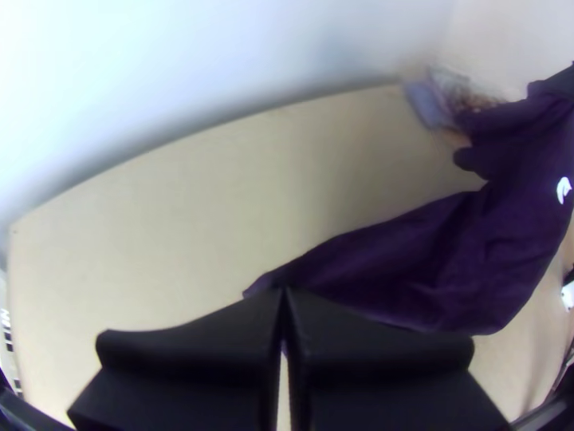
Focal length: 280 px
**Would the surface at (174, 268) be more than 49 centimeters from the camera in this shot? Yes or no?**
No

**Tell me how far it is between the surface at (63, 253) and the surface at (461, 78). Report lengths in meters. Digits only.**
0.892

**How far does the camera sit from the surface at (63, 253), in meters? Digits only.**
0.318

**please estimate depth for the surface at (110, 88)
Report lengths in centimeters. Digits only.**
46.3

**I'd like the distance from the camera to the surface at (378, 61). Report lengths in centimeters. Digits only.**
79.9

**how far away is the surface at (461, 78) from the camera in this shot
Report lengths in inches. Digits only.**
20.3

